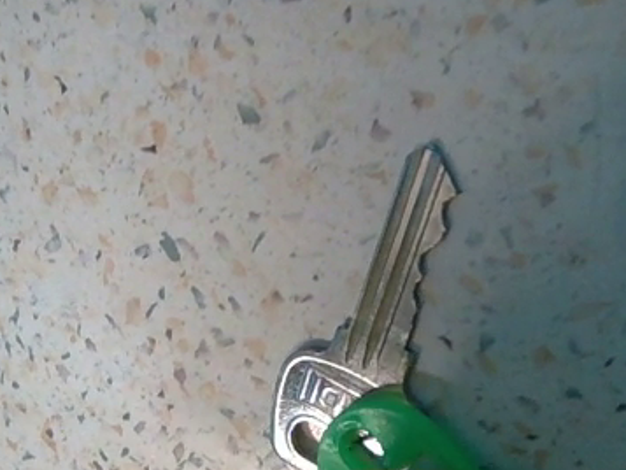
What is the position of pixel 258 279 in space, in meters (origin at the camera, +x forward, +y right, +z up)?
(0.106, -0.008, -0.007)

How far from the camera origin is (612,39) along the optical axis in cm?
7.6

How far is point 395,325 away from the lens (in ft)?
0.313

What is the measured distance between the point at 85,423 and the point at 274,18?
0.269 feet

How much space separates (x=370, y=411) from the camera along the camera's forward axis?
96 mm

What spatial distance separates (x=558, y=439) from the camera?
8.5cm

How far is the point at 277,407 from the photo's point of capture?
108 millimetres

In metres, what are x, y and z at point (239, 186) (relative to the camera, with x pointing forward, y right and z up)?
(0.106, -0.011, 0.007)

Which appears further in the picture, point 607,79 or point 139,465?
point 139,465

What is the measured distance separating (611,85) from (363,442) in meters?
0.060

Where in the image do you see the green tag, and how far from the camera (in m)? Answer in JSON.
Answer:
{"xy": [384, 441], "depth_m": 0.095}

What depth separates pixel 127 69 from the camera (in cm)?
11.4

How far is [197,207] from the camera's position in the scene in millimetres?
110

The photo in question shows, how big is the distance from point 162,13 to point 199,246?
1.42 inches

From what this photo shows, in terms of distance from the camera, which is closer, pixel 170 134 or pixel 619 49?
pixel 619 49

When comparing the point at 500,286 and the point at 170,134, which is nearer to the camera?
the point at 500,286

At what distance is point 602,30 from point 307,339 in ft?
0.192

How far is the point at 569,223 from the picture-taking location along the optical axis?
0.266ft
